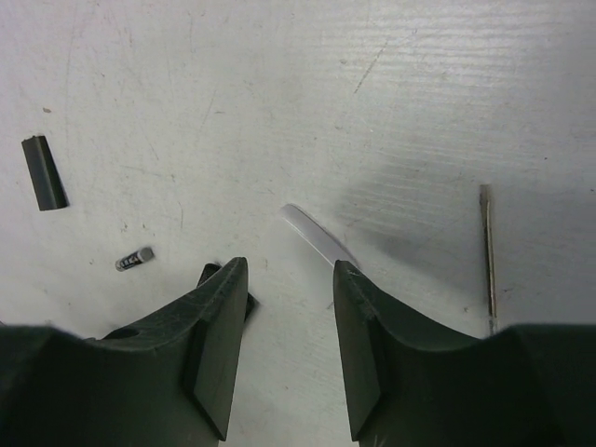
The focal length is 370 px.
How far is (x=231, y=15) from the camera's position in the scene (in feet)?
0.54

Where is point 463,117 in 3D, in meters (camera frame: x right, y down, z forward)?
(0.058, -0.036, 0.127)

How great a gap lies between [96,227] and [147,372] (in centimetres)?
28.9

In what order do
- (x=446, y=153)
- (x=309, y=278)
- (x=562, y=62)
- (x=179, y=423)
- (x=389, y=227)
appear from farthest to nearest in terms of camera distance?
1. (x=309, y=278)
2. (x=389, y=227)
3. (x=446, y=153)
4. (x=562, y=62)
5. (x=179, y=423)

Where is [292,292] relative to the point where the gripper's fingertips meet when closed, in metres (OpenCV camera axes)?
(0.001, 0.020, 0.050)

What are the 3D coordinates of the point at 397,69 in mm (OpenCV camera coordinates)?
(37, -56, 134)

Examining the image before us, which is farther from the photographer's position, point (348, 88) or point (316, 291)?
point (316, 291)

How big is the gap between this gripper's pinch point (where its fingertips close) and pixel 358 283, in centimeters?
4.2

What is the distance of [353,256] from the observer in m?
0.17

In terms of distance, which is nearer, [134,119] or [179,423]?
[179,423]

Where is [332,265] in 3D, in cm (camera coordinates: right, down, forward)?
(1.8, 2.1, 17.9)

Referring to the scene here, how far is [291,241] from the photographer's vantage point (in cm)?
18.8

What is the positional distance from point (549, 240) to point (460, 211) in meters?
0.03

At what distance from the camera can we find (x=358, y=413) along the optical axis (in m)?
0.10

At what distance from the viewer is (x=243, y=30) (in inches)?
6.46

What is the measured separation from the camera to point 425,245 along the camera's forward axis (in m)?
0.15

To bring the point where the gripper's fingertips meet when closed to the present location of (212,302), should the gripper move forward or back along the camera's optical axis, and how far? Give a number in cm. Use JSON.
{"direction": "back", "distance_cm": 5.2}

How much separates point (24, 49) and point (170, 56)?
0.17 metres

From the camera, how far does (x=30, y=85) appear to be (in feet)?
0.94

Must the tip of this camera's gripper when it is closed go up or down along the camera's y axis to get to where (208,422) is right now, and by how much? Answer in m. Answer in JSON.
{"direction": "down", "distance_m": 0.028}

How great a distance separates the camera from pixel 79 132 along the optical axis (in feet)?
0.88

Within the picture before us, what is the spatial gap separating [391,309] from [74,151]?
0.28 metres

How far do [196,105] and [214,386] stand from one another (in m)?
0.15

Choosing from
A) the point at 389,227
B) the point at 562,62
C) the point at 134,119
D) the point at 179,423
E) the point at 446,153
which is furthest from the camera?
the point at 134,119

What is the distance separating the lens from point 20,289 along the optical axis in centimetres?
46.6

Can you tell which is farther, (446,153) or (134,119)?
(134,119)

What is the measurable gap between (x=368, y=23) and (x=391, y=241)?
8.6 cm
